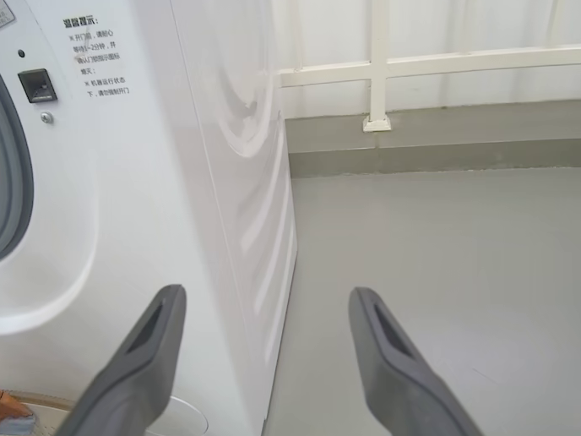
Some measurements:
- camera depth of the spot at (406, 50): 919 mm.
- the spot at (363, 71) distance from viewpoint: 899 mm.
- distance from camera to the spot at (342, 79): 903 mm.
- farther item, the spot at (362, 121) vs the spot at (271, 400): The spot at (362, 121).
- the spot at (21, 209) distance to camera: 307 mm.
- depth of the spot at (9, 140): 272 mm.
